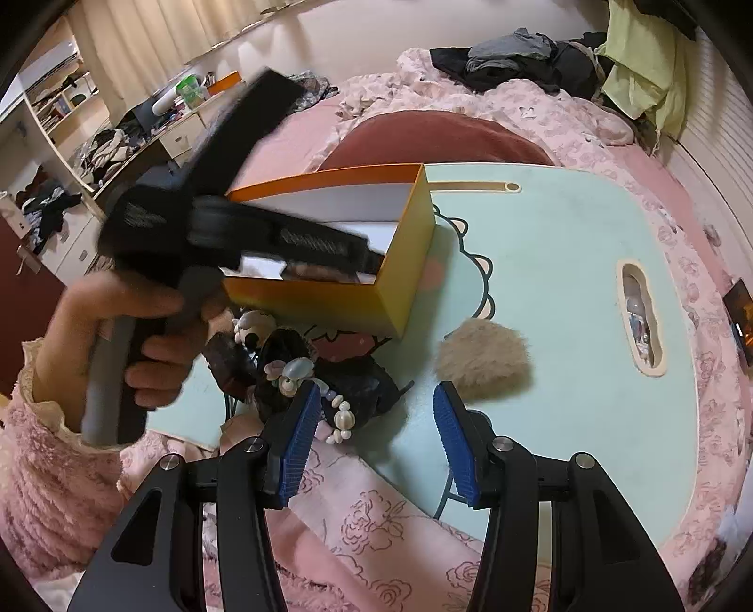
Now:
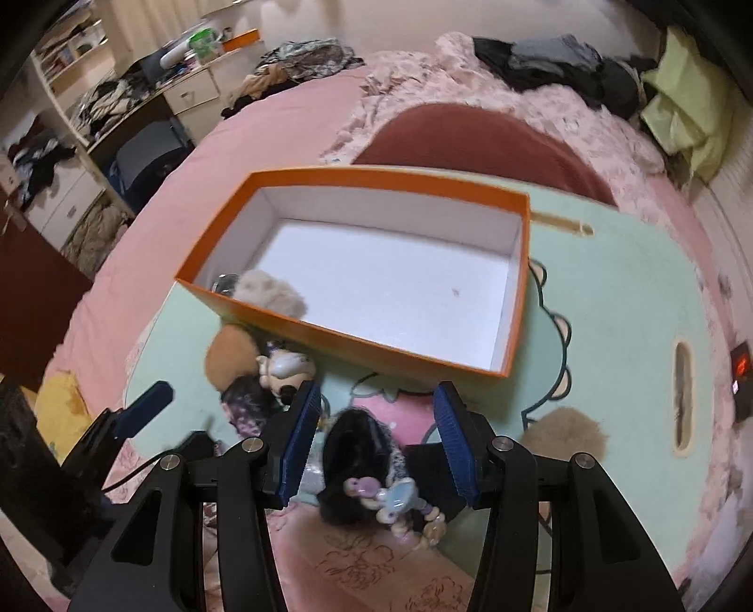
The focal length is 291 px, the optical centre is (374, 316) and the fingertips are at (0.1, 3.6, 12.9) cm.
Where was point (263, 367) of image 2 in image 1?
[236, 326]
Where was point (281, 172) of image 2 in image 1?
[252, 187]
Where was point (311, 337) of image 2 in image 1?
[265, 294]
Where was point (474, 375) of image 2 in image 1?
[364, 295]
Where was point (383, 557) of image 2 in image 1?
[310, 462]
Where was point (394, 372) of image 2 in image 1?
[327, 314]
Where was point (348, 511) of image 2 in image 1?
[274, 404]
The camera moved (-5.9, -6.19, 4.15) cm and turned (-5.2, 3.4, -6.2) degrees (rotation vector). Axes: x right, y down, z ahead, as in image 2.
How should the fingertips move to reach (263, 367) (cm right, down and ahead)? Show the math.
Match in image 1: (236, 326)
Lens distortion: small
Without the rotation = (236, 326) rotated by (5.2, -3.4, 6.2) degrees = (215, 283)
Parallax in y = 283 - 367 = -84 px
Pixels from centre = 283 - 316 = -33 px
Depth = (focal length × move down - pixels from centre × move ahead) / parallax = (291 × (-6.19) - (-33) × 4.15) / (-84) = (-1801.29 - (-136.95)) / (-84) = -1664.34 / (-84) = 19.8 cm
Right of the camera ≈ -8.1 cm
Down from the camera ≈ 3.7 cm
From the fingertips = (right, down, depth) - fingertips = (-8.1, 3.7, 19.8) - (0.1, 3.6, 12.9) = (-8.2, 0.1, 6.9) cm
Is that point where the fingertips would close? no
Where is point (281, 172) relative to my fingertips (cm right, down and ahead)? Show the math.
Match in image 1: (252, 187)
Lens distortion: too large to triangulate
Estimated depth ≈ 22.5 cm
Right of the camera ≈ -8.3 cm
Down from the camera ≈ -12.7 cm
From the fingertips = (right, down, depth) - fingertips = (-8.3, -12.7, 22.5) - (0.1, 3.6, 12.9) = (-8.4, -16.3, 9.6) cm
Is that point where the fingertips would close? no
